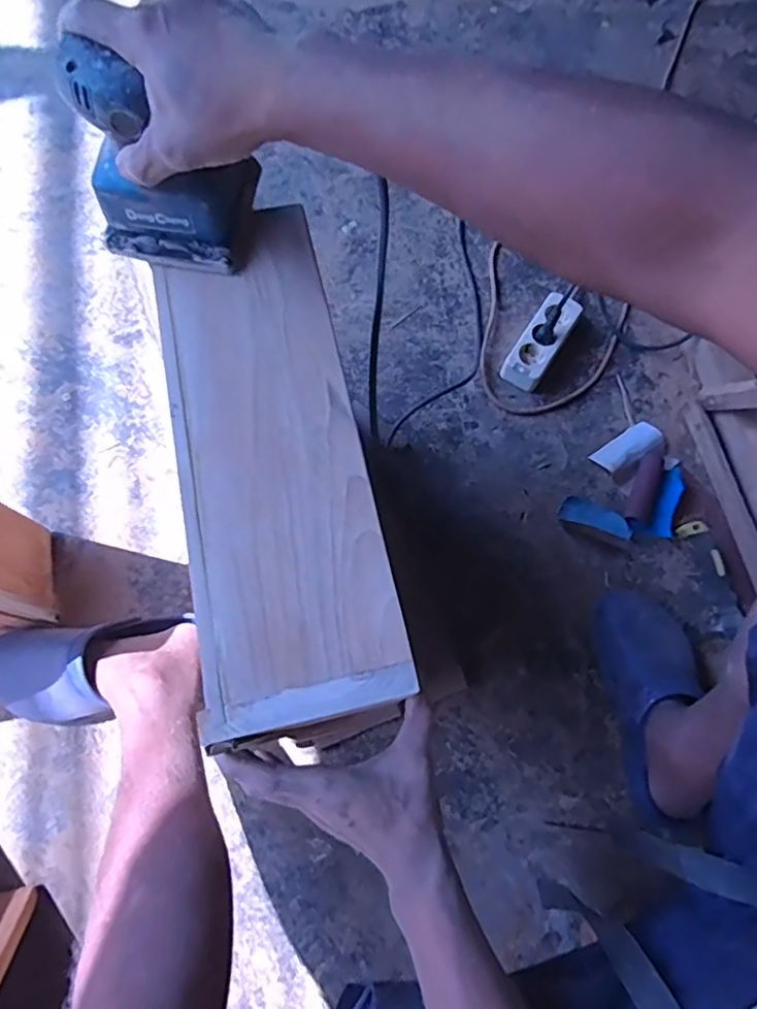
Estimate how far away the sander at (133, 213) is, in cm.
41.5
